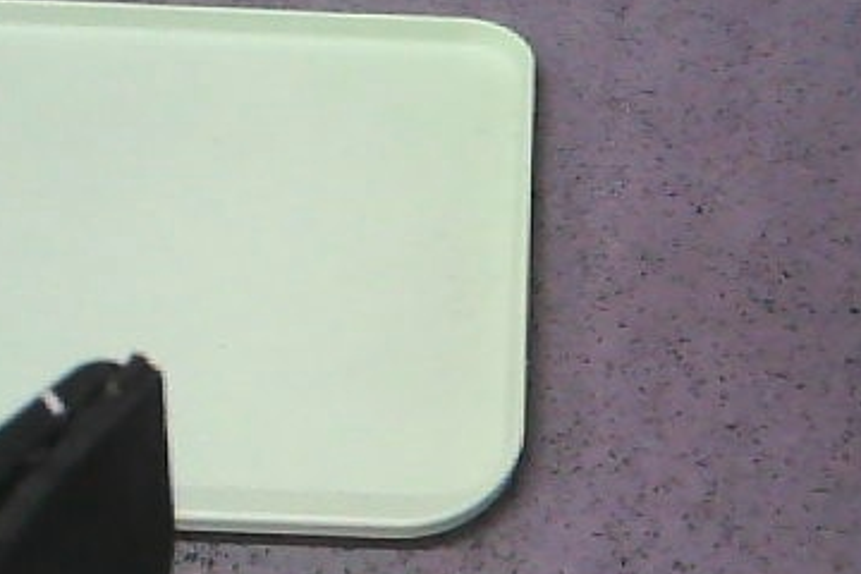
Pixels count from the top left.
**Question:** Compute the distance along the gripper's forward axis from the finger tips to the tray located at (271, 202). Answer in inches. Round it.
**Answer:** Around 12 inches.

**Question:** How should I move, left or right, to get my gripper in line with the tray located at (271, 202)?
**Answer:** Left.

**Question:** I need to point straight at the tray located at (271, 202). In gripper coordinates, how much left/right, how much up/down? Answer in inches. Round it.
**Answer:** 4 inches to the left, 5 inches down.

